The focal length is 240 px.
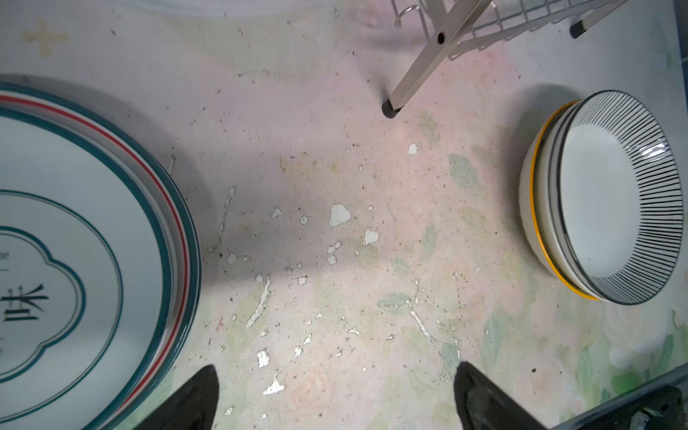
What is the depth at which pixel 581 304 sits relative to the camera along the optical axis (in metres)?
0.300

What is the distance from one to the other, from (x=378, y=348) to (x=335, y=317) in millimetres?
49

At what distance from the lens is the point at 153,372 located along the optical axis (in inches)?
5.65

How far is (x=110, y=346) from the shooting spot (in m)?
0.141

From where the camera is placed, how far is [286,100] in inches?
7.94

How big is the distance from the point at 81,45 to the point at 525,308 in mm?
447

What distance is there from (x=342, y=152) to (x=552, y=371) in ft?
1.103

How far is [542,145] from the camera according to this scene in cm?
23.6

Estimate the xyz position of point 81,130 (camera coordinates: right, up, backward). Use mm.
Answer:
(-146, 54, -138)

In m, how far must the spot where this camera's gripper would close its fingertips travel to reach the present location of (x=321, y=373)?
0.123

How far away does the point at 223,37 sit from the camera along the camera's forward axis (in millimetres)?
189

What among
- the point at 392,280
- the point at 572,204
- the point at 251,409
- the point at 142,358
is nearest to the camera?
the point at 142,358

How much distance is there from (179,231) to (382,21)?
249 millimetres

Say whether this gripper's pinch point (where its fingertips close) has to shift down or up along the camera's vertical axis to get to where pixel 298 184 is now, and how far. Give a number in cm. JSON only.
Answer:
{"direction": "up", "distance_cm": 8.6}

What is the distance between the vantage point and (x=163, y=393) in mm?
168

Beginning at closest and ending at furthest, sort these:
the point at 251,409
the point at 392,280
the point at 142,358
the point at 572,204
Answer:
the point at 142,358 → the point at 251,409 → the point at 392,280 → the point at 572,204

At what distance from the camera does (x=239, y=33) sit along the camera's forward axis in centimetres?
19.3

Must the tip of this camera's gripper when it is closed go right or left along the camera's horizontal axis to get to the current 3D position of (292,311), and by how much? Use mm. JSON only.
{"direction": "left", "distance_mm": 36}

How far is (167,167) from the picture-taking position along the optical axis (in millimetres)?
174

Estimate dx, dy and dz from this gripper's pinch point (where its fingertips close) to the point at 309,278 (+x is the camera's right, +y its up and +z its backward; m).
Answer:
(-0.023, 0.012, -0.106)

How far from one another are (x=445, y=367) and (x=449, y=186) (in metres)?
0.169

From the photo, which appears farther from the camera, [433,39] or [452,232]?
[452,232]

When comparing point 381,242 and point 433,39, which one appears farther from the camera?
point 381,242

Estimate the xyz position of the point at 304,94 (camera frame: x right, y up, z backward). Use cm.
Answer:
(-2.8, 10.9, -20.6)

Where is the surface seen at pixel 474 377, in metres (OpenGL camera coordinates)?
(0.048, -0.048, -0.084)

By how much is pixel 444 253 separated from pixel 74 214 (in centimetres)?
28.1

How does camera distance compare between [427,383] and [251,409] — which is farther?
[427,383]
